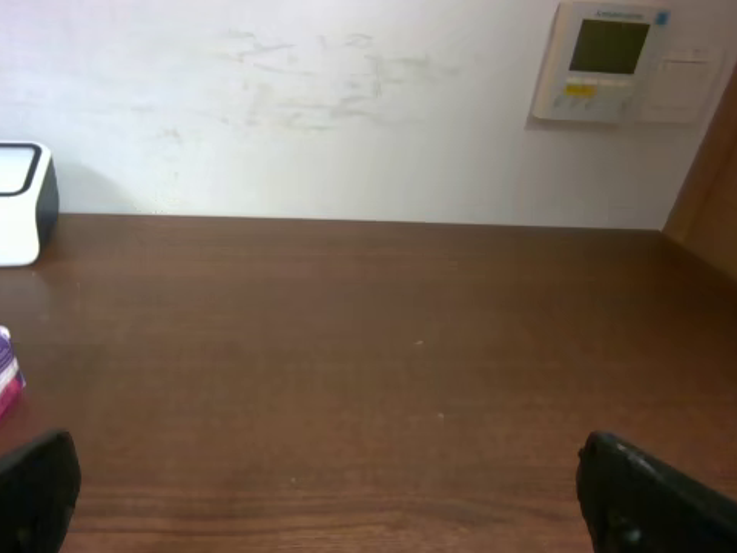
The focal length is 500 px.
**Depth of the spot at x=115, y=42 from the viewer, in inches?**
19.6

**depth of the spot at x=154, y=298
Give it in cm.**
43.4

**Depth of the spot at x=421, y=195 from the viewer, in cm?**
65.3

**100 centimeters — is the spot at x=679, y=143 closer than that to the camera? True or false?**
true

